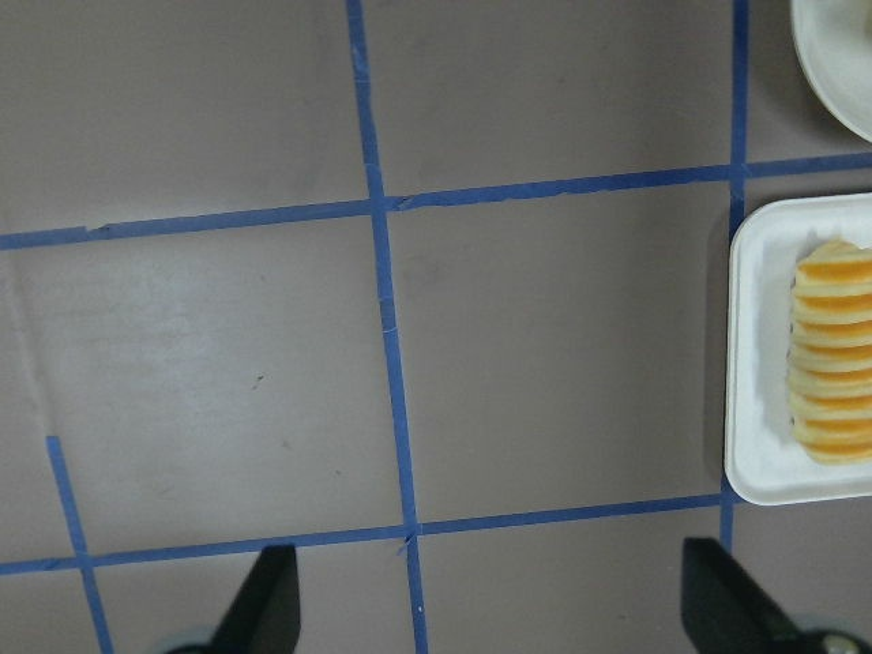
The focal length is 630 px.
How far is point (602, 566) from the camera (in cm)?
48.7
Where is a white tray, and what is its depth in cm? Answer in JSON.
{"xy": [770, 470], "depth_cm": 46.6}
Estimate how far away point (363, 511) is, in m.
0.470
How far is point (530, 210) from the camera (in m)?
0.417
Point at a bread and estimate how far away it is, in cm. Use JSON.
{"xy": [831, 330], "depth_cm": 40.3}
